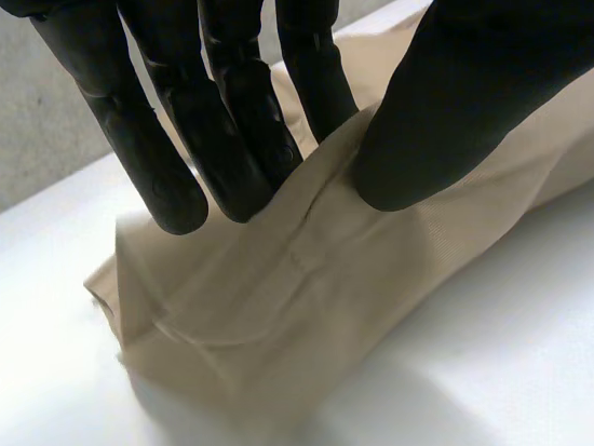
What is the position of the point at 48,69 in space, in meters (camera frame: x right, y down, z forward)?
(-0.319, -0.197, 0.536)

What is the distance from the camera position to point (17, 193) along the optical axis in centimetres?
55.5

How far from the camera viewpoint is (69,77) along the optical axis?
55.0cm

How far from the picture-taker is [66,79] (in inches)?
21.62

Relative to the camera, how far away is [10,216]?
0.525 meters

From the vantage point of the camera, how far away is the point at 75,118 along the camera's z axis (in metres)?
0.568

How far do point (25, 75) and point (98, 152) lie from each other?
0.416ft

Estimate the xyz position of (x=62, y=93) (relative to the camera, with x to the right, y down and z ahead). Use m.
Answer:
(-0.309, -0.171, 0.551)

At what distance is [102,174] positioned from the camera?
54.4cm

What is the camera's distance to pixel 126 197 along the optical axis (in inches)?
18.43

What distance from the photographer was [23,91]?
0.527m

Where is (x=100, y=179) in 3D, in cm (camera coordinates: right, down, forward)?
(-24.8, -5.5, 53.2)

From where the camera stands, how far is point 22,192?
1.832 ft
